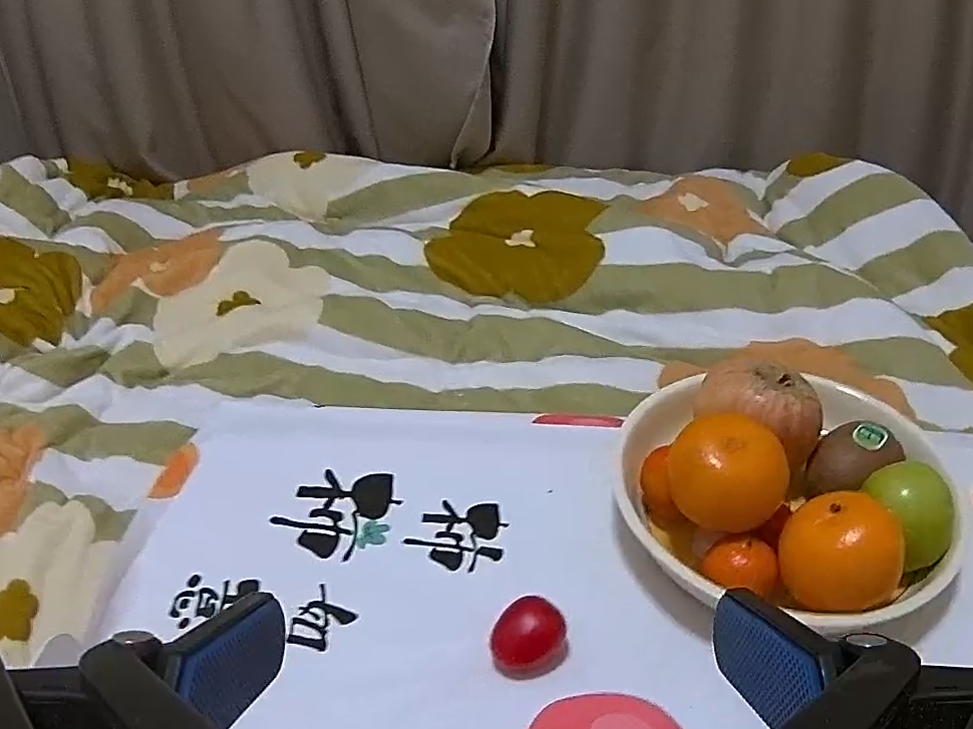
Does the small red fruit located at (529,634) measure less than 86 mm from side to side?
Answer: yes
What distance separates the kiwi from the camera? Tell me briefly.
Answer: The estimated depth of the kiwi from the camera is 370 mm.
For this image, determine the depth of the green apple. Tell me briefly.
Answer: Seen from the camera, the green apple lies at a depth of 329 mm.
